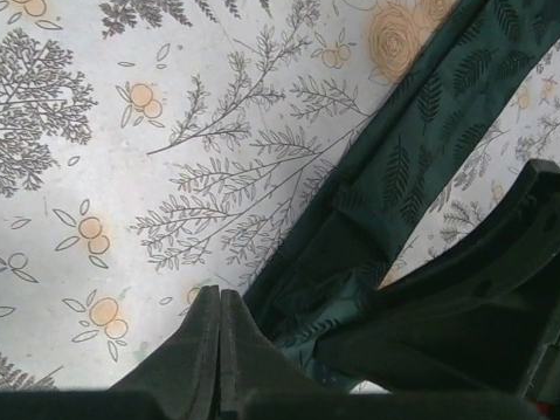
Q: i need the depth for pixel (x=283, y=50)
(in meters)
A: 0.254
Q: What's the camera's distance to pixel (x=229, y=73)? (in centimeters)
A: 23.8
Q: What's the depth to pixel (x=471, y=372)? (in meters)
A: 0.204
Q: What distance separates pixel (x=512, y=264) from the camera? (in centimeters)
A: 18.6
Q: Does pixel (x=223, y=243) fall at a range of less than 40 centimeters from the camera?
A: yes
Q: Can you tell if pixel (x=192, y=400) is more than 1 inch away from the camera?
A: yes
